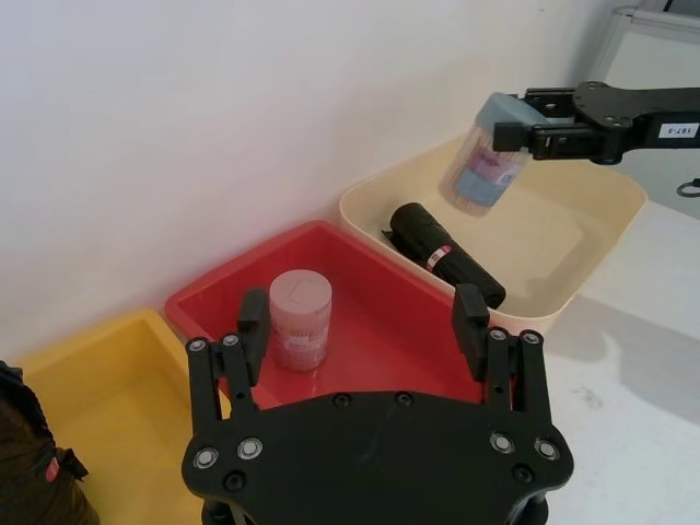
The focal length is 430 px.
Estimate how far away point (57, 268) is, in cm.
28.0
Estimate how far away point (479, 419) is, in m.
0.11
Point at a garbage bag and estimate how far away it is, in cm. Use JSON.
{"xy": [450, 257], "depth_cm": 46.1}
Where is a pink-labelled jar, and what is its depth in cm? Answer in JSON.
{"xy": [301, 317], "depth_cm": 33.4}
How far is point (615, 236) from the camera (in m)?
0.55
